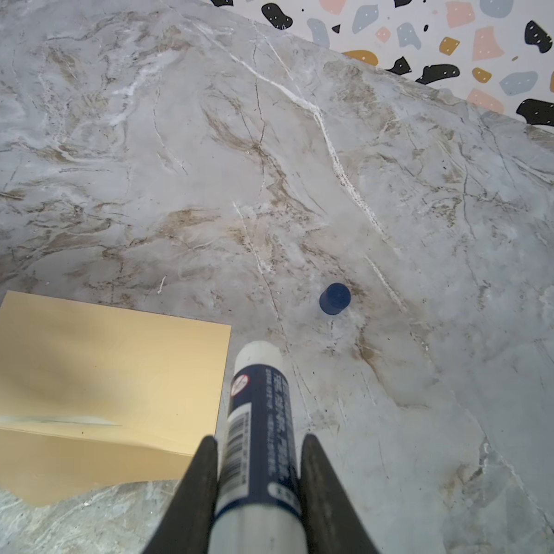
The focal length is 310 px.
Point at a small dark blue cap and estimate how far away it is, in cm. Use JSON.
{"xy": [335, 297], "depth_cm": 30.0}
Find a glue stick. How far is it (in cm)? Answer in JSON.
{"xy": [258, 526], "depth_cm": 6.2}
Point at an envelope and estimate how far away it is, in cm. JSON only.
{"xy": [89, 405], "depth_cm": 27.3}
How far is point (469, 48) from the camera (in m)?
0.409
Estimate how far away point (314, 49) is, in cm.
44.7
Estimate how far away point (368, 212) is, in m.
0.363
